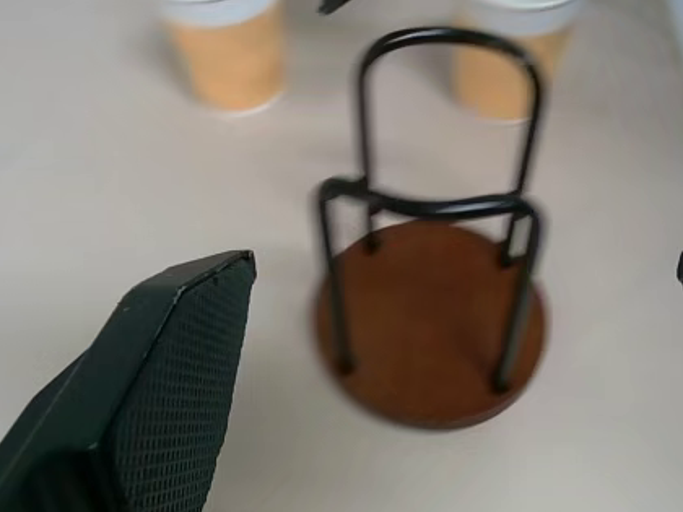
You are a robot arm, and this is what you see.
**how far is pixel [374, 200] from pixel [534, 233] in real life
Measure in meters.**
I get 0.051m.

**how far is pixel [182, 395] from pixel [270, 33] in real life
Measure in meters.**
I get 0.313m.

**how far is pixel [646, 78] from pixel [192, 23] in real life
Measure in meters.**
I get 0.272m.

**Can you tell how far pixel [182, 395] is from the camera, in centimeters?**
Approximately 7.6cm.

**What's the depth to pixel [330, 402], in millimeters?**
The camera is 272mm from pixel [330, 402].

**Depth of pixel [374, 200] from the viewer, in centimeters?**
Its depth is about 18.2cm.

